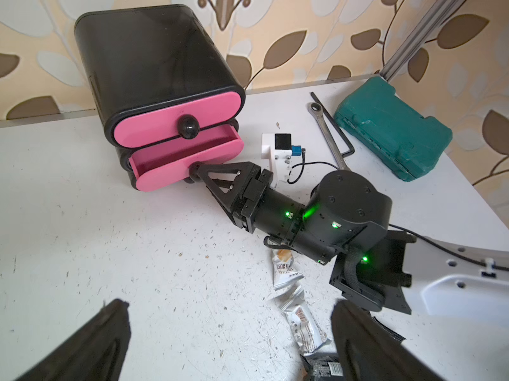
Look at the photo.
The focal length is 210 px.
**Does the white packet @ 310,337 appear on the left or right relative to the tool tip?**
Pretty sure it's right.

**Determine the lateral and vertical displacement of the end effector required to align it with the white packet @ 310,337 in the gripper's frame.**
Shift 11.8 cm to the right and 24.5 cm down.

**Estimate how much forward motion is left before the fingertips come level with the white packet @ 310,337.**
12.9 cm or so.

